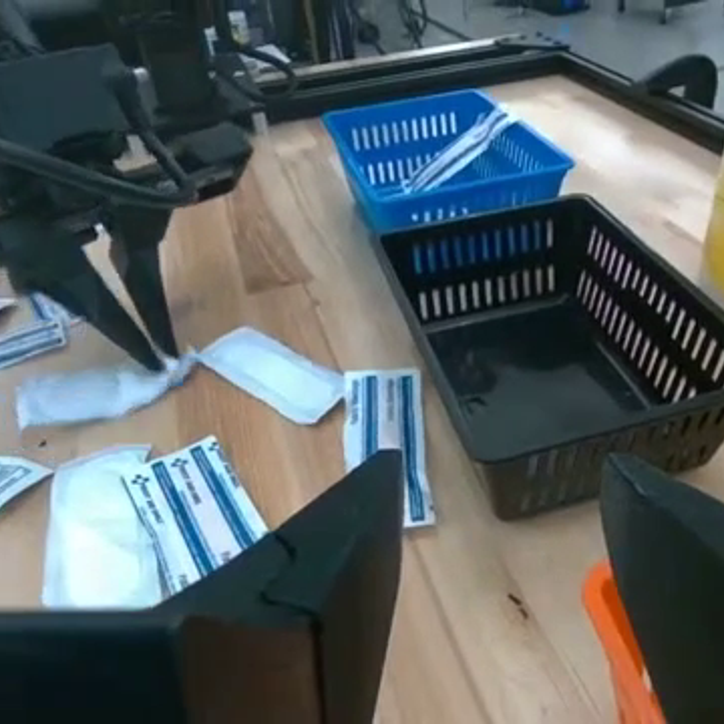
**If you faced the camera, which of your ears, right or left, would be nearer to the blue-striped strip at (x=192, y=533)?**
right

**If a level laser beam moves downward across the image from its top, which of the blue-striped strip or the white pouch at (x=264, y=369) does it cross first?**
the white pouch

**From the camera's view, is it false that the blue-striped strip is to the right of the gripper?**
yes

